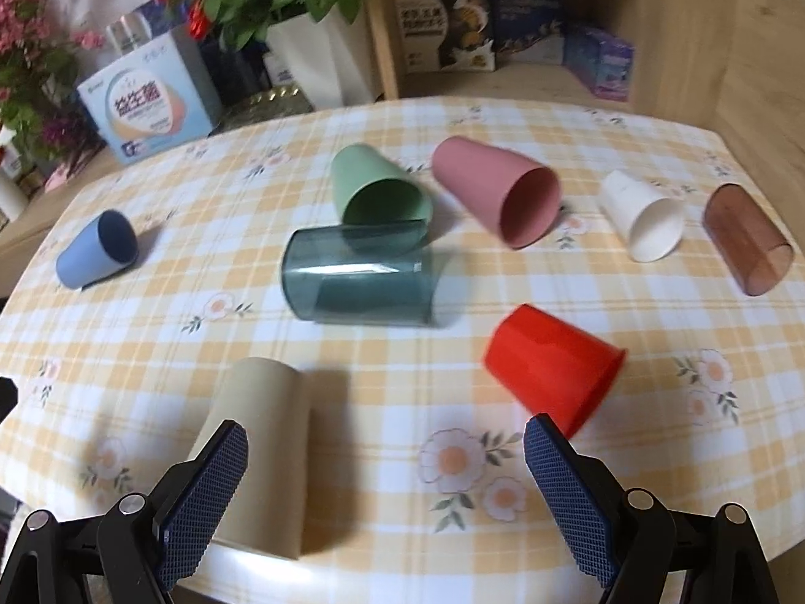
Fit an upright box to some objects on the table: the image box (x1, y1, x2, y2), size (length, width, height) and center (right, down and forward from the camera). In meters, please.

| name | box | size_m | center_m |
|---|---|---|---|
| dark teal transparent cup | [281, 220, 435, 326] | [0.095, 0.046, 0.067] | [-0.025, -0.010, 0.250] |

